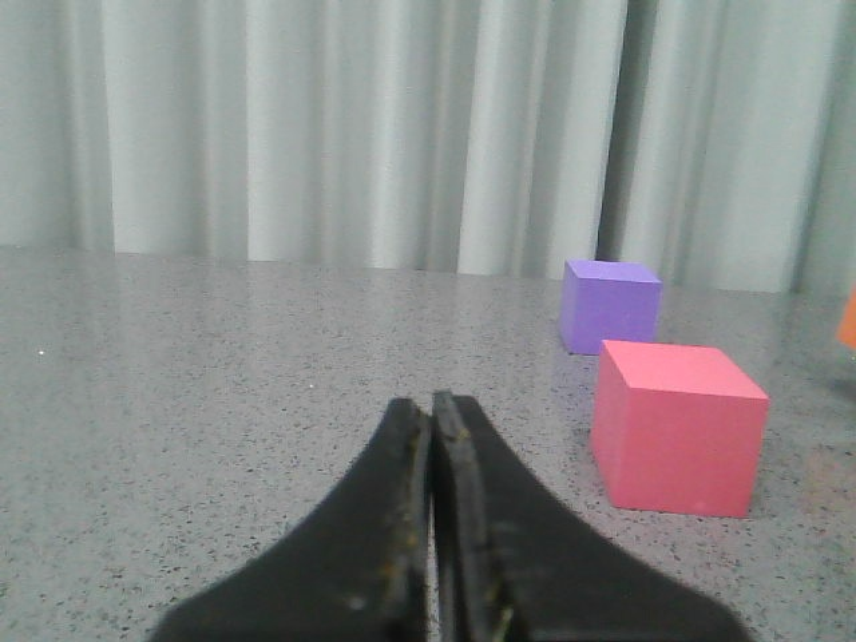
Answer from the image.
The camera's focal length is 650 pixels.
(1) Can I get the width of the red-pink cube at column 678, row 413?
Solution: Approx. 7.9 centimeters.
